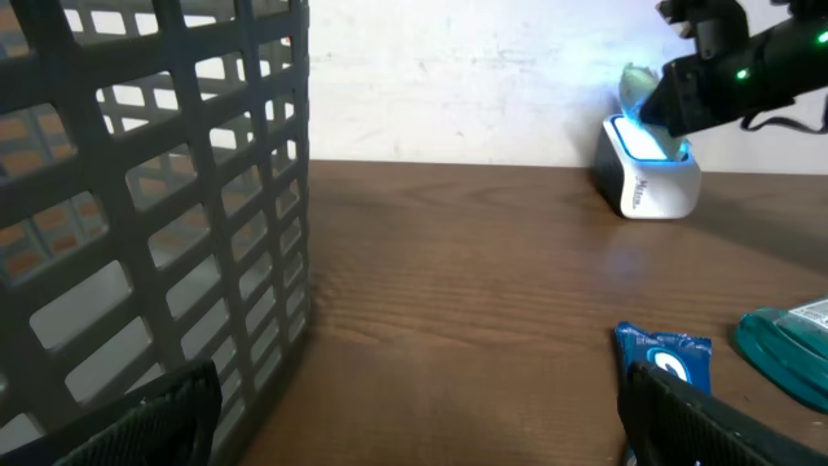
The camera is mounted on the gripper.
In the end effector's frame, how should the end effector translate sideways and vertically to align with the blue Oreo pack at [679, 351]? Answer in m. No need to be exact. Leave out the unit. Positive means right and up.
(0.18, -0.13)
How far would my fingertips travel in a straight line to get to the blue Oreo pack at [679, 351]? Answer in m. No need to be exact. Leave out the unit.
0.27
